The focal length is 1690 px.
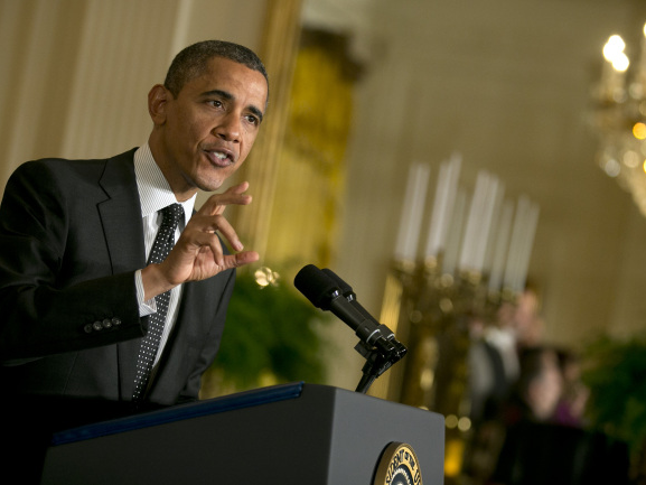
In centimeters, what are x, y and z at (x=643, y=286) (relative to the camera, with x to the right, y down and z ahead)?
(243, 33, 1279)

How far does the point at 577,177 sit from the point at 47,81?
292 inches

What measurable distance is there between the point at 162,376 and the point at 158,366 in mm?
44

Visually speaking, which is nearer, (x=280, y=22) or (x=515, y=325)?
(x=280, y=22)

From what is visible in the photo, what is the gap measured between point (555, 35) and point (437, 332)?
4451mm

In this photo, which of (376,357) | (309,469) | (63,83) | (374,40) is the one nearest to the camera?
(309,469)

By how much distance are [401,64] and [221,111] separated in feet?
34.4

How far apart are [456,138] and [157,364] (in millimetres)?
10685

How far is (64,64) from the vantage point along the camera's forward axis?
6.48 m

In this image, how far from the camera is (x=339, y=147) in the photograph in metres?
12.7

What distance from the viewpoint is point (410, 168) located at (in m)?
13.6

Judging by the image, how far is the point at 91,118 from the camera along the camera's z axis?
20.5 feet

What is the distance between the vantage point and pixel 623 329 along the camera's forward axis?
1264 centimetres

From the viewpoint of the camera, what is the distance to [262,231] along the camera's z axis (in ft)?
28.7

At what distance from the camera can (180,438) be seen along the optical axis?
221 cm

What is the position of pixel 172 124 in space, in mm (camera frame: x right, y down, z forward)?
(-278, -218, 3130)

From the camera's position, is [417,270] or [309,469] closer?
[309,469]

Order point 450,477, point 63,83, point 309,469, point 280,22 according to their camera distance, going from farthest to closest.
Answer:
point 450,477 > point 280,22 > point 63,83 > point 309,469

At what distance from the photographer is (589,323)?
13.0m

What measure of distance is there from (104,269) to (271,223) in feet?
25.6

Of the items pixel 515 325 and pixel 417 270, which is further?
pixel 515 325

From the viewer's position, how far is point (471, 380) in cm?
1137

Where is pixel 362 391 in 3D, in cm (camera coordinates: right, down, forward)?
(6, 22, 251)
